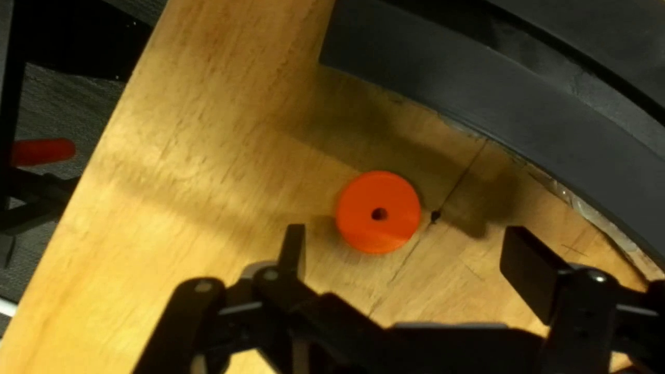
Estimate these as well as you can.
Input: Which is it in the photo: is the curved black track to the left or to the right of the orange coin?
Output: right
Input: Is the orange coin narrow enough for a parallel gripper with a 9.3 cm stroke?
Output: yep
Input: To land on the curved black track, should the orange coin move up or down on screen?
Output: up
